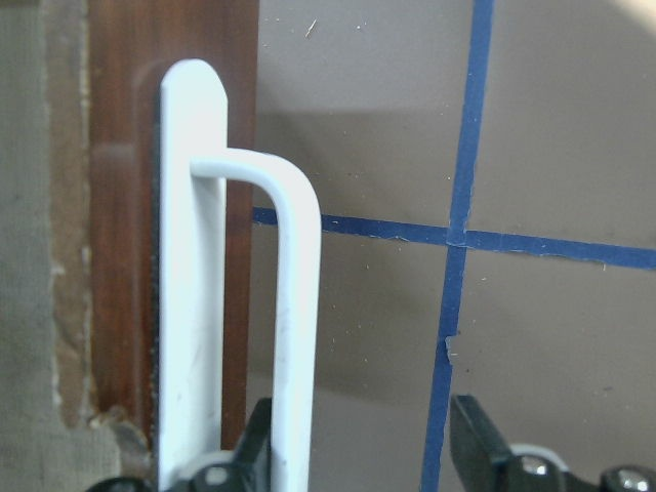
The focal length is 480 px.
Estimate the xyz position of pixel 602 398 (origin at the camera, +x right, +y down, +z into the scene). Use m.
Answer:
(0.139, 0.076, 0.241)

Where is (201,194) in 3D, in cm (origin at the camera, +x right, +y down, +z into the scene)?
(-3.3, -1.4, 12.4)

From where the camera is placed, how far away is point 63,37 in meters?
0.095

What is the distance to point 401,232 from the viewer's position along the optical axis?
26.3 cm

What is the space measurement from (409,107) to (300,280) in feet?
0.565

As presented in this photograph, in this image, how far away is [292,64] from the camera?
10.73 inches

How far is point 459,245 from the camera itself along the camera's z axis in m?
0.254

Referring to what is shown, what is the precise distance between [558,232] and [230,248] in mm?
171

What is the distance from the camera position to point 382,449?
0.279 metres

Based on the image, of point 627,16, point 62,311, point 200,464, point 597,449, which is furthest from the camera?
point 597,449

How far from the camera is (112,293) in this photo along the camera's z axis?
0.109 m

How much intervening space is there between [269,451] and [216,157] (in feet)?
0.252

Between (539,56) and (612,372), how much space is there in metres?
0.162

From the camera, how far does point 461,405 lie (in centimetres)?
14.6

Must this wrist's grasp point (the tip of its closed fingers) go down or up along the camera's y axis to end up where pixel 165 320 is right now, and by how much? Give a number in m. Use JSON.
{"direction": "up", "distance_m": 0.039}

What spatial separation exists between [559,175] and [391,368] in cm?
13.6

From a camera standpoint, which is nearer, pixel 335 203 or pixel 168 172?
pixel 168 172

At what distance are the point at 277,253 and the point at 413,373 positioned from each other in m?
0.105

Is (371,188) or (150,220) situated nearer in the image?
(150,220)

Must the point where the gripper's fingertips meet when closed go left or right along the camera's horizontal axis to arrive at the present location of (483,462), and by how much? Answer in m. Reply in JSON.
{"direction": "right", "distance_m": 0.028}

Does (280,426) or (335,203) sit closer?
(280,426)

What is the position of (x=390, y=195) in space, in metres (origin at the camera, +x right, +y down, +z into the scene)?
(0.033, -0.029, 0.263)

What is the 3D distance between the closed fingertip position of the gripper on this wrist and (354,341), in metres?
0.118

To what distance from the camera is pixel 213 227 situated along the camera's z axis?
0.430 feet

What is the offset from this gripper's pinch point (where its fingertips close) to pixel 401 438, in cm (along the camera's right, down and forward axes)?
(2.9, 5.2, 11.5)

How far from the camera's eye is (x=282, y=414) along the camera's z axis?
0.118 m

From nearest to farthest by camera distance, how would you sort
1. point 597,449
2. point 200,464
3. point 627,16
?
point 200,464 < point 627,16 < point 597,449
